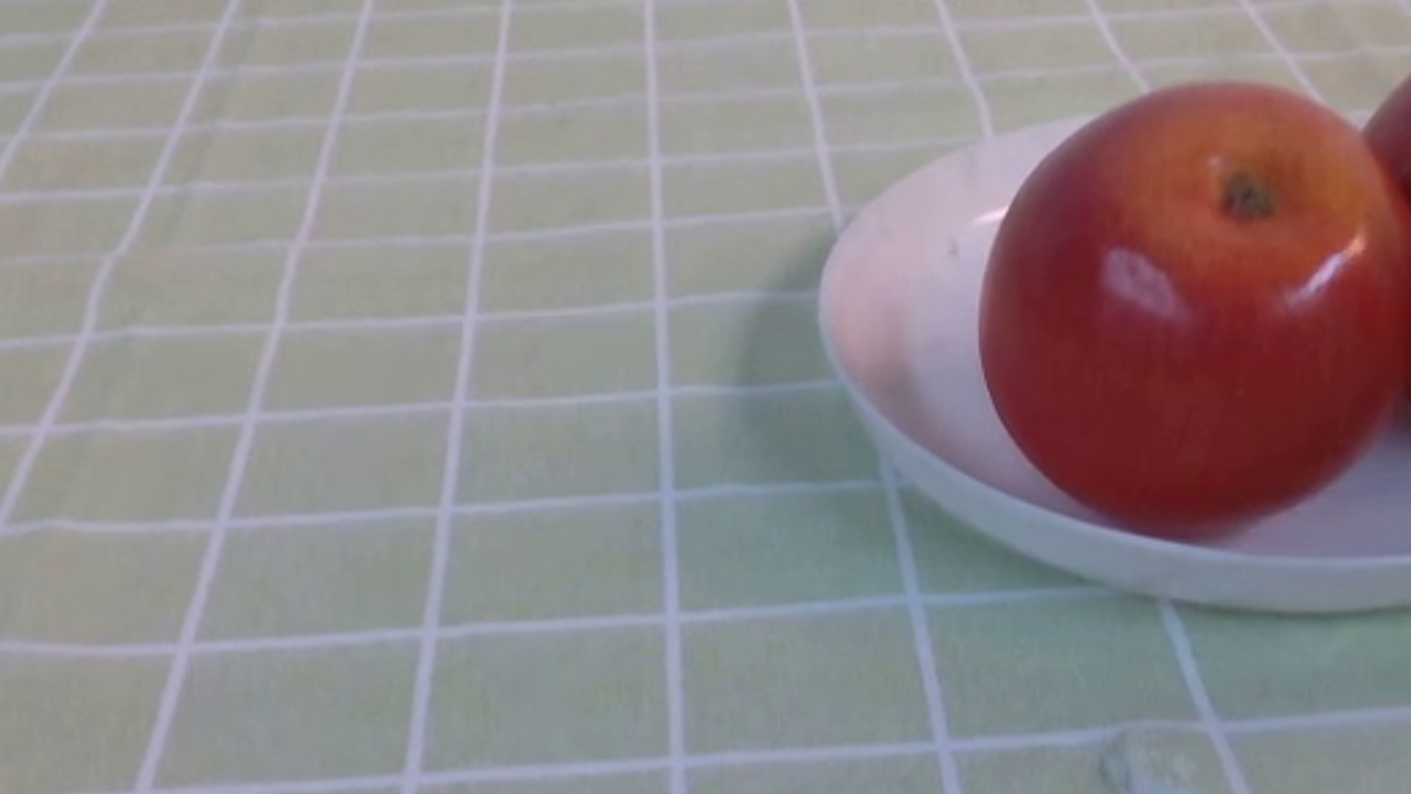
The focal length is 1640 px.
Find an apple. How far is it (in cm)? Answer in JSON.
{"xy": [1203, 314], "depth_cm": 27.9}
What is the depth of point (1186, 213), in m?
0.282
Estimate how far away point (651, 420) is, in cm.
37.7
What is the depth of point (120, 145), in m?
0.497
